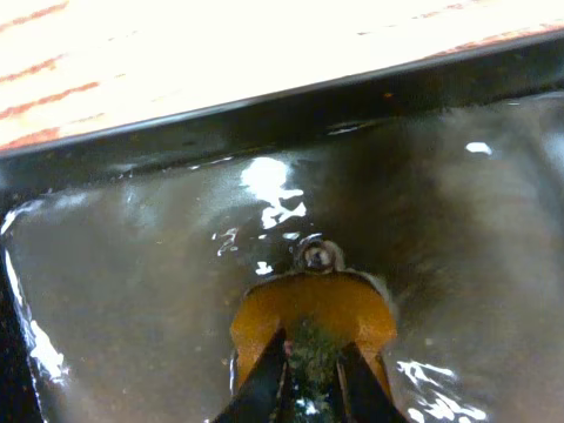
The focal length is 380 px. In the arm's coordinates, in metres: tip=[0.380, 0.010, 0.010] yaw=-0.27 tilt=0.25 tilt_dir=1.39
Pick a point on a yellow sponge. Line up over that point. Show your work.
Yellow sponge: pixel (311, 310)
Spot straight below the gripper: (309, 349)
Offset right in the image ~ 0.000 m
Offset up in the image ~ 0.014 m
Image right, in the arm's axes = (cos(yaw), sin(yaw)) = (cos(-0.27), sin(-0.27)) = (0.964, -0.267)
Image up, in the arm's axes = (-sin(yaw), cos(yaw)) = (0.267, 0.964)
Move = offset right * image right + offset up * image up = 0.000 * (0.964, -0.267) + 0.014 * (0.267, 0.964) = (0.004, 0.013) m
New position = tip + move = (0.380, 0.010) + (0.004, 0.013) = (0.384, 0.023) m
Distance to move = sqrt(0.004**2 + 0.013**2) = 0.014 m
Lined up to begin with (within 0.02 m)? 0.014 < 0.02, so yes
